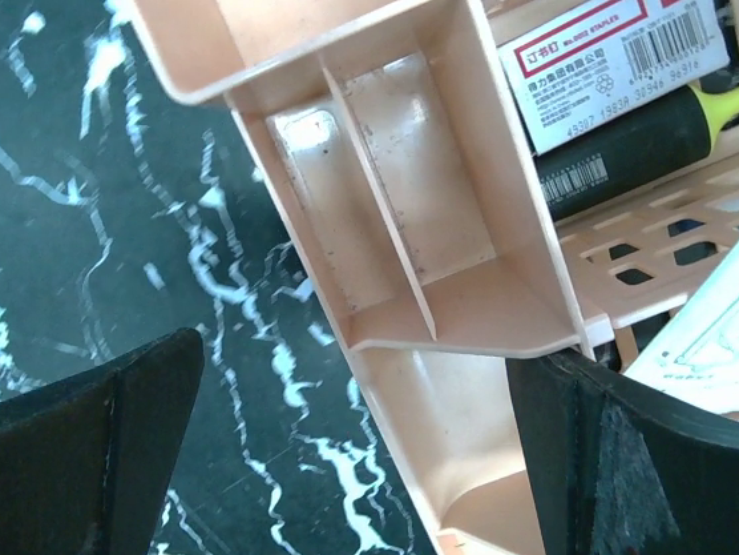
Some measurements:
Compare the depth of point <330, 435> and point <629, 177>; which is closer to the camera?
Point <629, 177>
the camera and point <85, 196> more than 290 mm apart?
No
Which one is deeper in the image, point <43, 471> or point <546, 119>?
Point <546, 119>
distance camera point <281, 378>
About 218 mm
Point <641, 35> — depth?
About 171 mm
